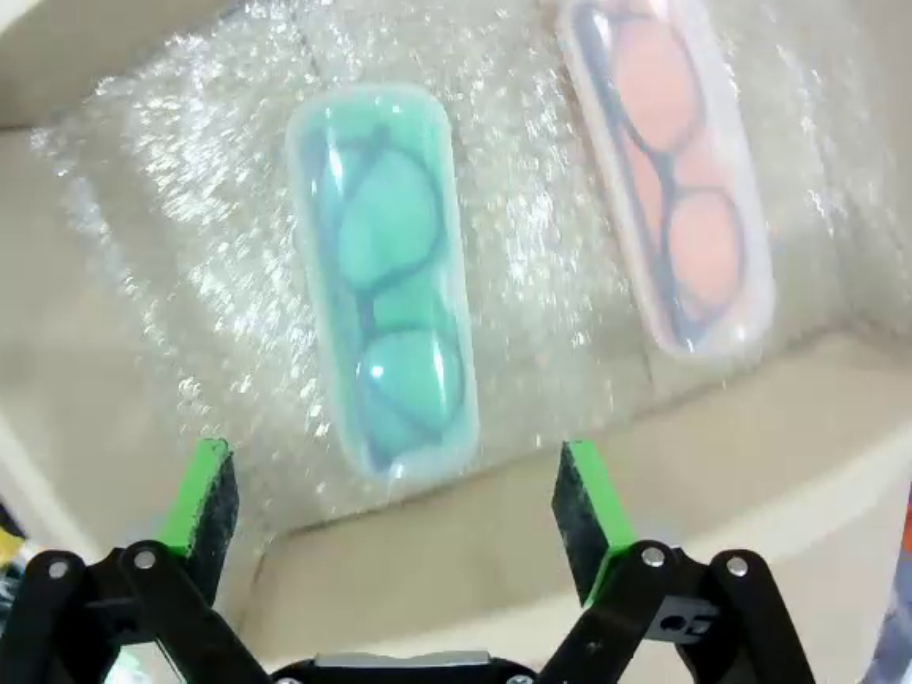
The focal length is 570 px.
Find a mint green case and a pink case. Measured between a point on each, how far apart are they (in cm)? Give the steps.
Mint green case: at (382, 295), depth ≈ 22.0 cm
Pink case: at (668, 186), depth ≈ 20.4 cm
Gap in the image plane ≈ 11.9 cm
Depth gap = 22.0 − 20.4 = 1.6 cm
Distance = √(gap in the image plane² + depth gap²) = √(11.9² + 1.6²) = 12.0 cm
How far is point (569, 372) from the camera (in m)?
0.259
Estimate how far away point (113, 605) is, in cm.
8.3
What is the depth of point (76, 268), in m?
0.221
